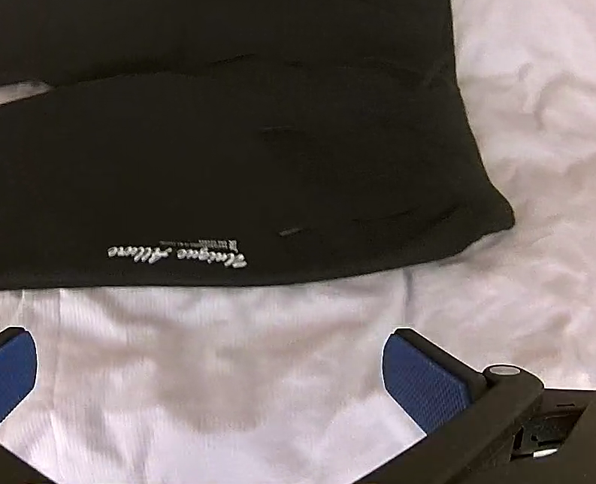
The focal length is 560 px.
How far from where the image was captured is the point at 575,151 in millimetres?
552

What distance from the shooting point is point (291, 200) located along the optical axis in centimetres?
47.8

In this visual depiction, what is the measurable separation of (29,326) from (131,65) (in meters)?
0.30

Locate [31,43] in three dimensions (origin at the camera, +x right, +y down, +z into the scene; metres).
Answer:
(-0.303, -0.229, 0.568)

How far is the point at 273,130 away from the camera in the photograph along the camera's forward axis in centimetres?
51.3

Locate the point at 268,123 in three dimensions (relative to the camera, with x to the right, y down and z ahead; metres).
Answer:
(-0.026, -0.110, 0.518)

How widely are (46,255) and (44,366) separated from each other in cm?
9.6

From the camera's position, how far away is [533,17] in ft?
1.88

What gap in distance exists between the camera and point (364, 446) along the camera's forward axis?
1.311 ft

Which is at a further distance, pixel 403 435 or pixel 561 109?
pixel 561 109

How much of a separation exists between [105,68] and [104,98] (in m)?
0.06

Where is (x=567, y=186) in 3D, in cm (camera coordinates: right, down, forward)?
(27.9, -5.2, 52.9)

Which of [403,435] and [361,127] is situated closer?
[403,435]

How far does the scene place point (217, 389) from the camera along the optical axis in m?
0.41

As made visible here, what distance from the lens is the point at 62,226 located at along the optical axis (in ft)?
1.49

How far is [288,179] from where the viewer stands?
0.49 metres

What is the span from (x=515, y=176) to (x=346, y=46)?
0.22 m

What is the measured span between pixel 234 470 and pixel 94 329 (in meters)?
0.16

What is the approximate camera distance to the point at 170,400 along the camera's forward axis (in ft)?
1.32

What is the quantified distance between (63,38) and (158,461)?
0.47 meters
